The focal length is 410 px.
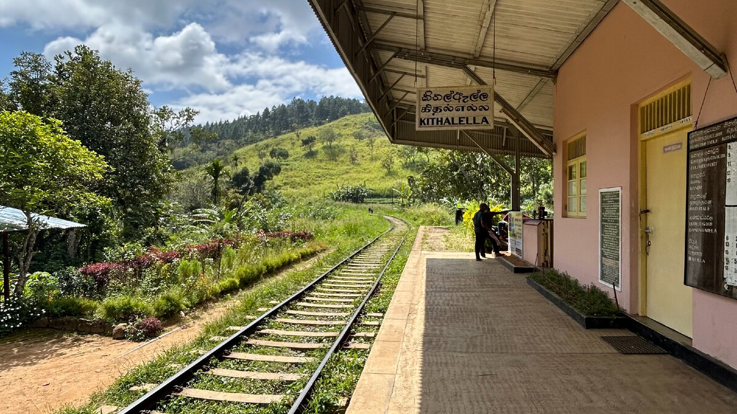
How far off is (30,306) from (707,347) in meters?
11.0

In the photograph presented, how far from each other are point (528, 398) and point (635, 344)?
7.09ft

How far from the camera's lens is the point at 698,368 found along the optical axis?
3.82 m

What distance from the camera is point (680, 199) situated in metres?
4.39

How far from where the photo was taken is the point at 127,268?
9547 mm

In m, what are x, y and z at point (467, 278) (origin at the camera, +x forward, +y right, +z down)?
(8.92, 2.17, 1.57)

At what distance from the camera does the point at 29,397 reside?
5020 mm

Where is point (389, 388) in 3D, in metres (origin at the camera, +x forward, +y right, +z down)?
(3.72, 0.19, 1.65)

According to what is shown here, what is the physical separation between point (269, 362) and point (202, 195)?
44.4 meters

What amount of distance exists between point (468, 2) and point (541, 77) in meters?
3.66

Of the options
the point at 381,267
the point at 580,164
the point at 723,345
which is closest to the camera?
the point at 723,345

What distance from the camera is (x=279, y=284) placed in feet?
31.0

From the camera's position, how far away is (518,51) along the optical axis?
771 cm

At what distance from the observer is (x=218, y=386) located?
4312mm

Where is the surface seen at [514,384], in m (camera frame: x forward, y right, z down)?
(3.70, 1.32, 1.61)

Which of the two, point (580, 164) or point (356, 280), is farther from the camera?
point (356, 280)

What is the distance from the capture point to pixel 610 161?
5852mm

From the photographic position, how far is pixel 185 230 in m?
18.7

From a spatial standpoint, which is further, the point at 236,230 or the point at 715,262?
the point at 236,230

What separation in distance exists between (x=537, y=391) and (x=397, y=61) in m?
7.99

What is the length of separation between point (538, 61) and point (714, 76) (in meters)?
4.98

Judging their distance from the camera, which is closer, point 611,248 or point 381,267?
point 611,248

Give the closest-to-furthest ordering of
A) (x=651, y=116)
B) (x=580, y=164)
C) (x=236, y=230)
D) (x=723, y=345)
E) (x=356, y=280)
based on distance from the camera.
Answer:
(x=723, y=345)
(x=651, y=116)
(x=580, y=164)
(x=356, y=280)
(x=236, y=230)
